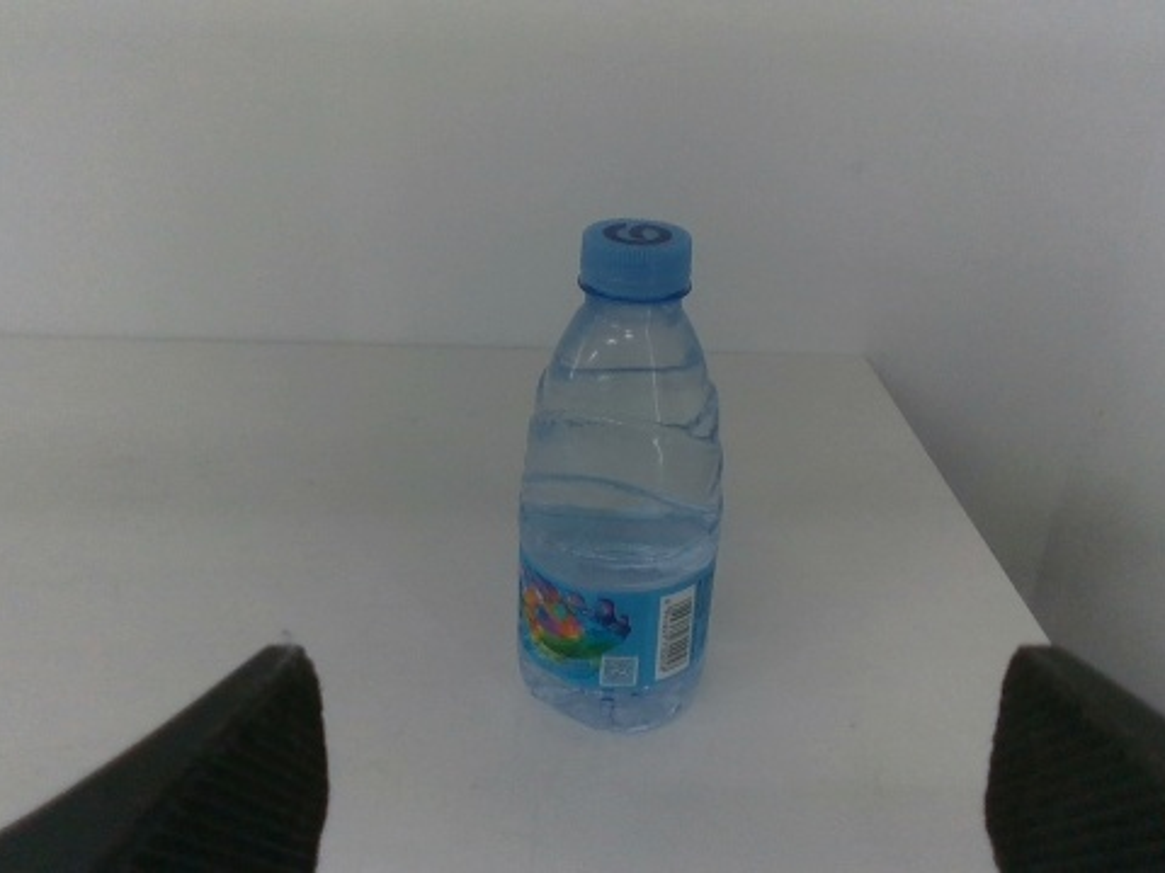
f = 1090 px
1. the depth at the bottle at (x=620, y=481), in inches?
12.8 in.
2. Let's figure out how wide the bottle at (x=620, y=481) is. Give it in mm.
61 mm.
